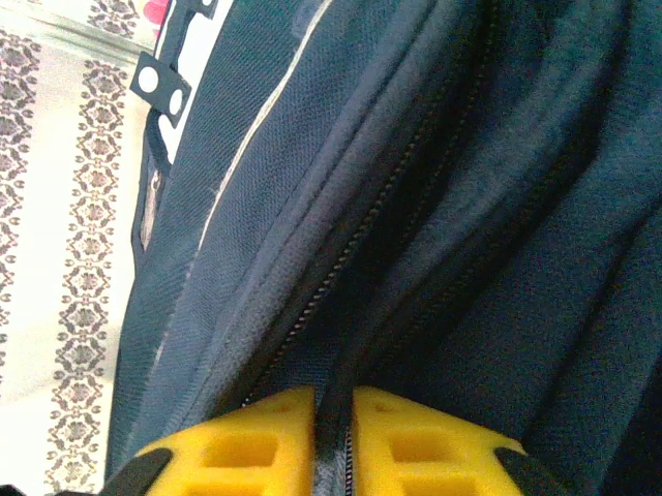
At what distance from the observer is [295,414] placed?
7.5 cm

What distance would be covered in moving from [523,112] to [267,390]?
69 millimetres

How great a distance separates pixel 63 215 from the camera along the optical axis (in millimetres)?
665

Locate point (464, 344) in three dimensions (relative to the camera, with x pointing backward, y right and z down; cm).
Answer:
(-7.9, 2.6, 1.8)

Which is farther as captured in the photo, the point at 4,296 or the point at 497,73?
the point at 4,296

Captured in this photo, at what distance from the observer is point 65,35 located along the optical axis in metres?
0.687

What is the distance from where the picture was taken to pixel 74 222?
2.211 feet

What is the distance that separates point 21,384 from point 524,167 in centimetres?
75.7

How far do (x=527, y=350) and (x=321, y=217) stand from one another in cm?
4.5

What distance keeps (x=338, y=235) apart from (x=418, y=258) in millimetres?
18

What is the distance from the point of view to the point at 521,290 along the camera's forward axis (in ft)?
0.249

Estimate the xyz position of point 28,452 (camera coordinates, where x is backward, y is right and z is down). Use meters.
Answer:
(-0.595, -0.447, 0.295)

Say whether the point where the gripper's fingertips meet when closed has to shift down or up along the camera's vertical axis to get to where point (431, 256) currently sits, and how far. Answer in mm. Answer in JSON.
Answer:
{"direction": "up", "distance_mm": 35}

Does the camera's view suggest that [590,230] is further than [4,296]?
No

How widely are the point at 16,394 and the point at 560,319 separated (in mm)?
756

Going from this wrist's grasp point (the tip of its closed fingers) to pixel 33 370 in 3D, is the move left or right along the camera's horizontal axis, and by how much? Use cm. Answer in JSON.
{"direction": "left", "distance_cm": 45.3}

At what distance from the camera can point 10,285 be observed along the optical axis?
61.0 centimetres

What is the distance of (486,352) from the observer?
0.253ft

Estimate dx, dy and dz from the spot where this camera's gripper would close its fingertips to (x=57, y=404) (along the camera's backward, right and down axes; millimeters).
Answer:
(-532, -426, 201)

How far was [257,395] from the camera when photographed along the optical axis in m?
0.075

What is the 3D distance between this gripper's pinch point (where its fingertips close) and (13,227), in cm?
72.6

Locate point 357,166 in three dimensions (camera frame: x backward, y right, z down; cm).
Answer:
(-6.4, 0.4, -1.3)

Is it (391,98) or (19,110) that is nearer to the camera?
(391,98)

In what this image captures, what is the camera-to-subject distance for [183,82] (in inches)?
8.97

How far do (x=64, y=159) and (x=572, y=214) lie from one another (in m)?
0.794
